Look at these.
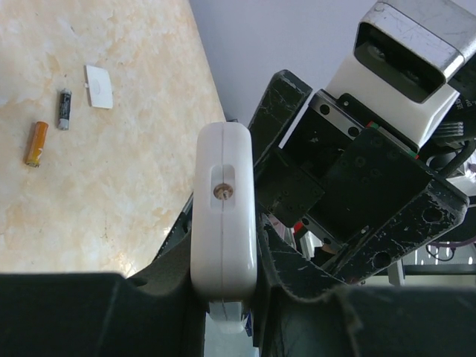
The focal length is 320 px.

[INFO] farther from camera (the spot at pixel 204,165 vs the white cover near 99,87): The white cover near 99,87
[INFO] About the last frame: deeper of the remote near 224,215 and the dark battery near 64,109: The dark battery
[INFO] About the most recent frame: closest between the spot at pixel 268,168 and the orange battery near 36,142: The spot at pixel 268,168
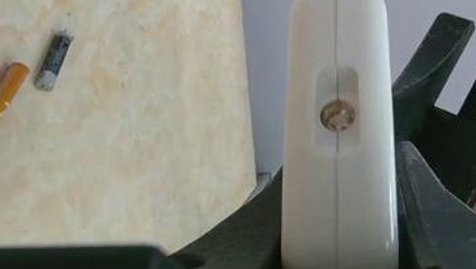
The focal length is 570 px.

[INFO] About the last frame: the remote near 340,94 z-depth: 8.9 cm
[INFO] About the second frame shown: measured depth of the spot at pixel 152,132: 52.9 cm
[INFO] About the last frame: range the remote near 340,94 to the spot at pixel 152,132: 44.9 cm
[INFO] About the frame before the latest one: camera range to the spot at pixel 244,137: 9.6 cm
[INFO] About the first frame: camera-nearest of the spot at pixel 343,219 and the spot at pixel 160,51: The spot at pixel 343,219
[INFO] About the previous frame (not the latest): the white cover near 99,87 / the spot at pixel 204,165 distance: 35.0 cm
